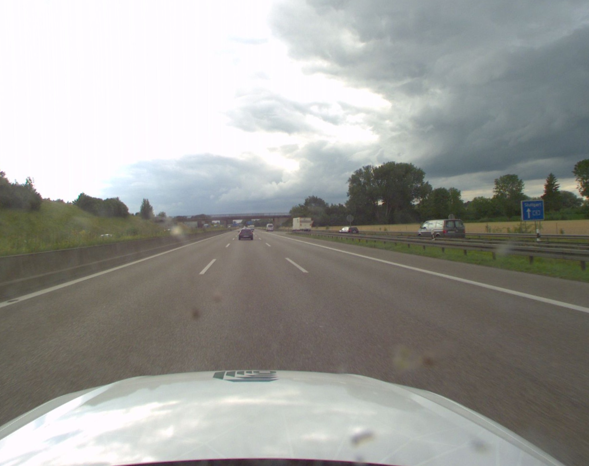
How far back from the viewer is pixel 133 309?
7.17 m

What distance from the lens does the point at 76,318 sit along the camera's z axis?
6318 mm

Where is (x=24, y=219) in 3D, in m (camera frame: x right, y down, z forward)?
(-46.03, -2.19, 59.77)

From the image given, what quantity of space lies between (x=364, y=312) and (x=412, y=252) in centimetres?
1594

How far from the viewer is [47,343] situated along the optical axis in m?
4.94

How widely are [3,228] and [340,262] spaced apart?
5520 centimetres

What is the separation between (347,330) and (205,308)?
277 cm

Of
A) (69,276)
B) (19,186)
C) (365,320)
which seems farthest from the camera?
(19,186)

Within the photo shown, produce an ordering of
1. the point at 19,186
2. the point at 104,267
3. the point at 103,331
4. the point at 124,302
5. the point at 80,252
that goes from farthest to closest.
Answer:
the point at 19,186 → the point at 104,267 → the point at 80,252 → the point at 124,302 → the point at 103,331

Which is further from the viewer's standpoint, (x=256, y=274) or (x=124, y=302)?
(x=256, y=274)

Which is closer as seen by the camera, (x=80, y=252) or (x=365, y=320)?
(x=365, y=320)

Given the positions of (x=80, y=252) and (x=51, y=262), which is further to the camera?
(x=80, y=252)

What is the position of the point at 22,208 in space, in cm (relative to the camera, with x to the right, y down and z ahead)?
(-5058, -444, 6502)

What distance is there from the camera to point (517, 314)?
23.5 ft

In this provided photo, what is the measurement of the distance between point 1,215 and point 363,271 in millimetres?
63758

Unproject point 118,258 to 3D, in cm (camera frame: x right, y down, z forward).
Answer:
(-801, 115, 1653)

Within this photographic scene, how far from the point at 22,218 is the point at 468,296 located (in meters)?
71.0

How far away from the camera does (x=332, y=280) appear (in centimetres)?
1125

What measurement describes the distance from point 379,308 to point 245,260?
11.0 m

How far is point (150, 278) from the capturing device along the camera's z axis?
11.7m

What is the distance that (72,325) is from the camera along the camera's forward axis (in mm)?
5873

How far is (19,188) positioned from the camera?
6482 cm

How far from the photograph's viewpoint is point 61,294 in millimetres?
8769
